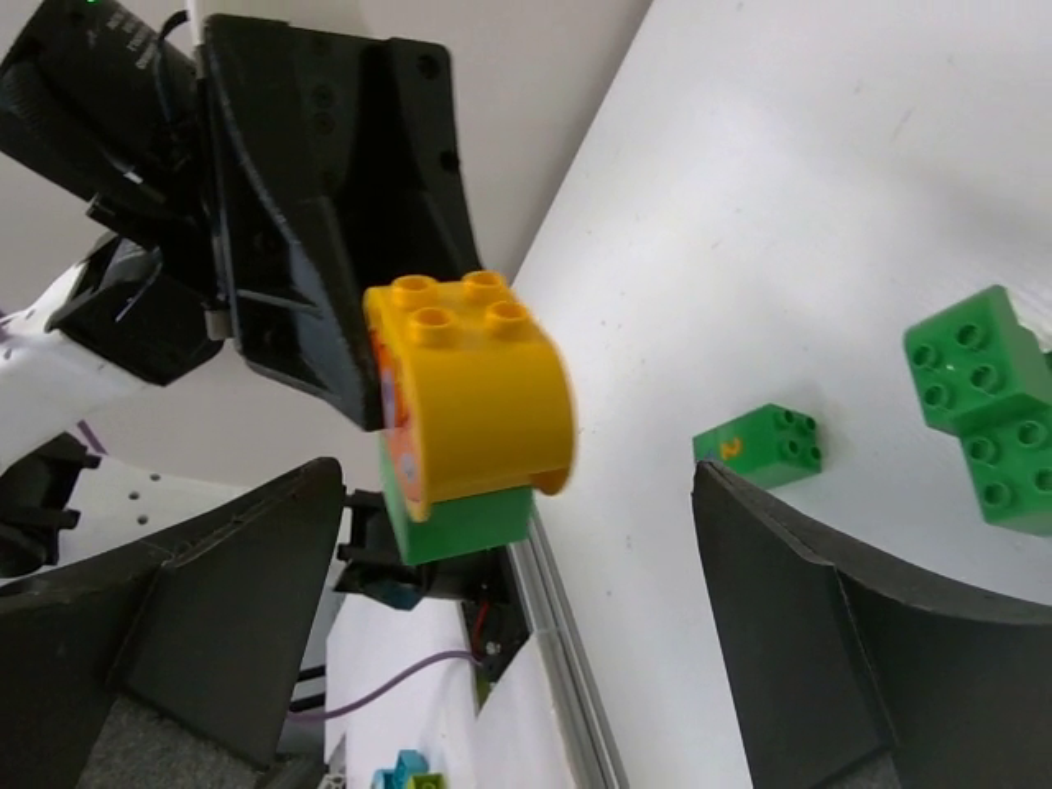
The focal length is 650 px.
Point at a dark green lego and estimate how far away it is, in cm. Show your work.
Position in the image: (1006, 452)
Edges: (1006, 419), (1006, 526)
Size in pixels = 526 - 419 = 107 px
True size ≈ 3.5 cm
Distance = focal length * true size / size in pixels = 650 * 3.5 / 107 = 21.3 cm
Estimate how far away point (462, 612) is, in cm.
63.8
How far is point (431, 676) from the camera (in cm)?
68.5
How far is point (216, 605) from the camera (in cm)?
9.2
